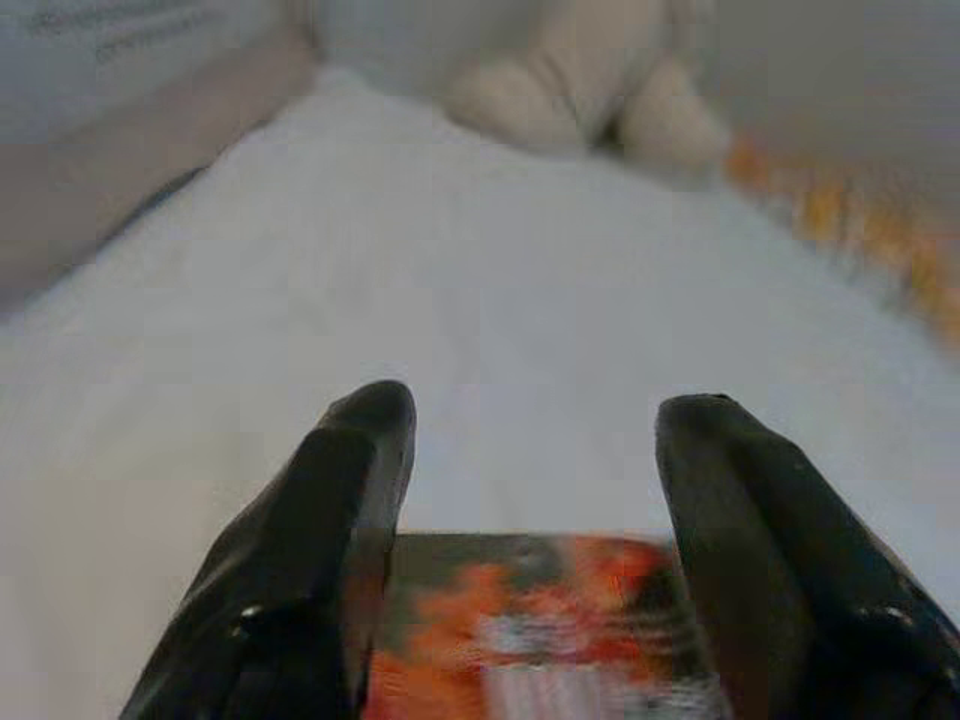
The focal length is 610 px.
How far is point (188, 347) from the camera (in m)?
0.330
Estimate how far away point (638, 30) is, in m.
0.892
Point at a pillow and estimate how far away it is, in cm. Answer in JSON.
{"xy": [125, 93], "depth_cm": 43.4}
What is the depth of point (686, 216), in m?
0.824
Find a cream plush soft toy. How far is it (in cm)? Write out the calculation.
Pixel: (608, 63)
Edges: (450, 89), (696, 89)
Span in the image = 696 - 450 = 246 px
Real span: about 38.5 cm
Depth = focal length * real span / span in the image = 610 * 38.5 / 246 = 95.5 cm
